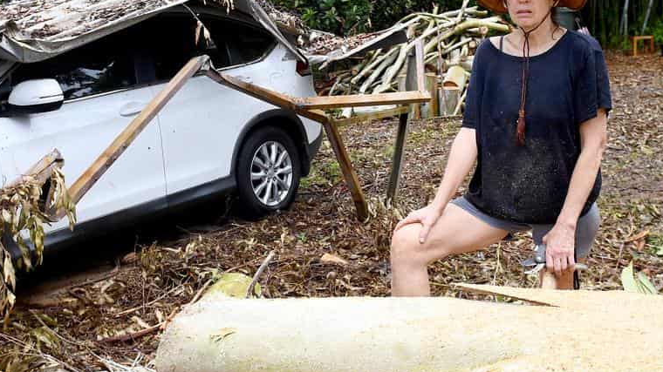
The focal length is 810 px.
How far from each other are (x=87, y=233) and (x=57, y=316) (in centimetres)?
62

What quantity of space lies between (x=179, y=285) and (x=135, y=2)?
1.81 meters

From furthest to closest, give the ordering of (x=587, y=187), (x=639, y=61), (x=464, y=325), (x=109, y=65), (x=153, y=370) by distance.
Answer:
1. (x=639, y=61)
2. (x=109, y=65)
3. (x=587, y=187)
4. (x=153, y=370)
5. (x=464, y=325)

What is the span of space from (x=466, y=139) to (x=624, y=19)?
14.7 m

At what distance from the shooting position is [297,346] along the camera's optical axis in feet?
6.23

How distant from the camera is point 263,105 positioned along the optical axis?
625 centimetres

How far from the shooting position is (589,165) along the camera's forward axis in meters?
2.94

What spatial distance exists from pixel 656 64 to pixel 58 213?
41.0ft

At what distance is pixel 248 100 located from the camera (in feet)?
20.1

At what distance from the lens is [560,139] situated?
3.00m

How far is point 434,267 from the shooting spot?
5.18 metres

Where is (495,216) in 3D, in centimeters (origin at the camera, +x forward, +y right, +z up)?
(311, 62, -11)

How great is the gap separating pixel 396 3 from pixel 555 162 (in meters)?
9.83

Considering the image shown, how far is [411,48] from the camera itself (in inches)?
421

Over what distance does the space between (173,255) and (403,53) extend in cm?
590

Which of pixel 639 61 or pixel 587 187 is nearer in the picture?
pixel 587 187

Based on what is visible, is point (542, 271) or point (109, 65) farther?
point (109, 65)

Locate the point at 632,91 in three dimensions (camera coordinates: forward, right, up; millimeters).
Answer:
(11209, 4070, 1282)

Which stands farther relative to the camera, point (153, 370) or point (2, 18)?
point (2, 18)

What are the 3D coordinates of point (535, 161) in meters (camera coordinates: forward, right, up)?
(3.03, 0.75, 0.09)

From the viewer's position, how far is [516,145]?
9.98 feet

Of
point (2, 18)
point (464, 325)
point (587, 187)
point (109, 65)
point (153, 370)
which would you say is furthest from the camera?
point (109, 65)

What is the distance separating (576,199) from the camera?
116 inches
